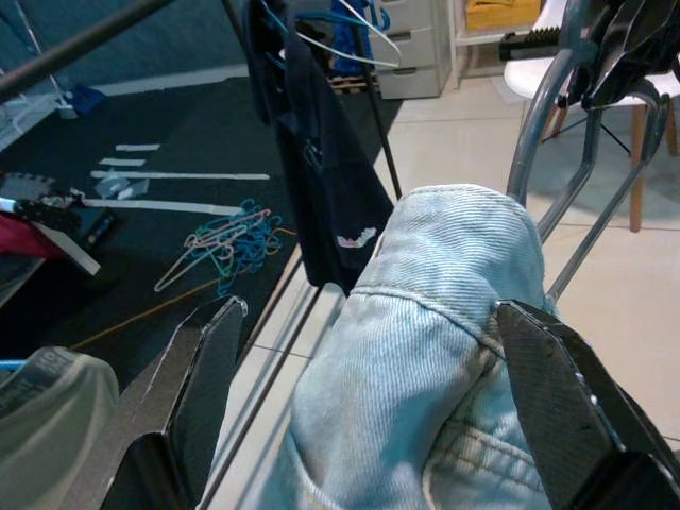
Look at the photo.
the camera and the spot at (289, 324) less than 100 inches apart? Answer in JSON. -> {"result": true}
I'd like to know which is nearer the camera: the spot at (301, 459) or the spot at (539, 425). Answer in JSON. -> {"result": "spot at (539, 425)"}
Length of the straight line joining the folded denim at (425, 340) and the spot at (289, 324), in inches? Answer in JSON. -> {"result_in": 39.1}
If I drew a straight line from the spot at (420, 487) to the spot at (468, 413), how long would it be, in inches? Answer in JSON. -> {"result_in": 1.0}
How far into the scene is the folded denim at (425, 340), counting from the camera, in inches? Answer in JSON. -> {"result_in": 4.7}
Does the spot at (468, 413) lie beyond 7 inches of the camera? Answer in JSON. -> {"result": false}
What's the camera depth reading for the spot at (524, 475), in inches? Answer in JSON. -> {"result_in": 4.8}
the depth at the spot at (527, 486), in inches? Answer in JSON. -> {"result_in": 4.8}
